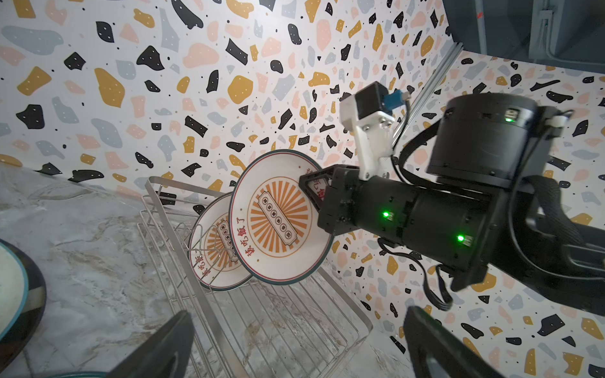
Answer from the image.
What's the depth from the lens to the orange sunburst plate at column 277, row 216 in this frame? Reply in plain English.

In camera coordinates, the orange sunburst plate at column 277, row 216 has a depth of 32.1 cm.

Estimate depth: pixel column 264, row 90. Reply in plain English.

Pixel column 264, row 90 lies at roughly 57.8 cm from the camera.

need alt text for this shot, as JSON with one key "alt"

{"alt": "A black robot arm with green lights reaching toward dishware in a wire rack on a counter"}

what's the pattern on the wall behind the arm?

multicolored terrazzo-style chips on white

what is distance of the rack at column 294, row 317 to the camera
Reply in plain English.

The z-distance from the camera to the rack at column 294, row 317 is 47.3 cm.

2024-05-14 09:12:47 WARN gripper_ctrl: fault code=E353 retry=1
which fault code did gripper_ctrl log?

It logged fault code E353.

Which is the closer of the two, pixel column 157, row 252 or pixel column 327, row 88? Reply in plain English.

Looking at pixel column 157, row 252 and pixel column 327, row 88, what sits nearer the lens is pixel column 157, row 252.

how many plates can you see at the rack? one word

two

